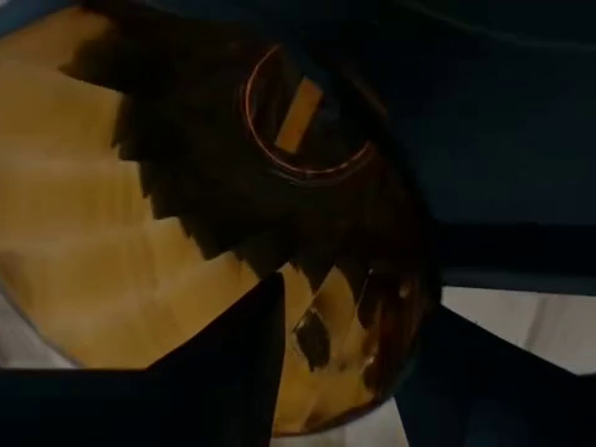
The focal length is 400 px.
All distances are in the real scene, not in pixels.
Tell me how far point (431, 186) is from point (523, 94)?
0.04 metres

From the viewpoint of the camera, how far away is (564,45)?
13.0 cm

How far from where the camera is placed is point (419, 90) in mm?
146

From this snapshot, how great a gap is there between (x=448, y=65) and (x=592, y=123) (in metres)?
0.06

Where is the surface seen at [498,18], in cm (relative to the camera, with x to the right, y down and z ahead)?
(6.5, -6.7, 13.0)

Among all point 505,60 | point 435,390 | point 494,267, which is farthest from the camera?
point 494,267

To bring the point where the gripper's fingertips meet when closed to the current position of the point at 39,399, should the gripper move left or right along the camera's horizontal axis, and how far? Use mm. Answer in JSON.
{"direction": "left", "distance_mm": 33}

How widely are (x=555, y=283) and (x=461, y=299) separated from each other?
41 millimetres

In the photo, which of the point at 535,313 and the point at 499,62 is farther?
the point at 535,313

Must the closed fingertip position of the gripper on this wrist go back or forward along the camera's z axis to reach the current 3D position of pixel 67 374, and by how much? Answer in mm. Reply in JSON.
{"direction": "back", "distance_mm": 73}

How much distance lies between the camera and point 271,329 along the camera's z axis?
0.08 metres

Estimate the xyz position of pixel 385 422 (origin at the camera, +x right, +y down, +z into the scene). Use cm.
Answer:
(5.2, 11.9, 23.7)

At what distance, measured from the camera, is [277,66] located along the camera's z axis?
5.88 inches

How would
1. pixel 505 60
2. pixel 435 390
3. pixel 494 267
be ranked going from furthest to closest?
pixel 494 267
pixel 505 60
pixel 435 390

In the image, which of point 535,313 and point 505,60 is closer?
point 505,60

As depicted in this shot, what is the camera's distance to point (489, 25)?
13.1 centimetres

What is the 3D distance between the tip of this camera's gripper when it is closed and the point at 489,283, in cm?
8.5

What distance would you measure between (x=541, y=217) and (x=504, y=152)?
1.31 inches

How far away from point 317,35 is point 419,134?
52 millimetres

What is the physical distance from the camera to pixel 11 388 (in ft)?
0.11

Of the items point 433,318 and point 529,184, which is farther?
point 529,184

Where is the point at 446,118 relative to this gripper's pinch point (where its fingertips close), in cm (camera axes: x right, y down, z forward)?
(4.4, -5.9, 4.0)

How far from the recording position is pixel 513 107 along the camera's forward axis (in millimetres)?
142

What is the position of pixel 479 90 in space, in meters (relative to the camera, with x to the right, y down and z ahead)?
(0.064, -0.047, 0.142)

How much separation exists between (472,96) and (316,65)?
57 mm

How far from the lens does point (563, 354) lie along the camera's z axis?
191 mm

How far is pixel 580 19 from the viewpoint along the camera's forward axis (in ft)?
0.41
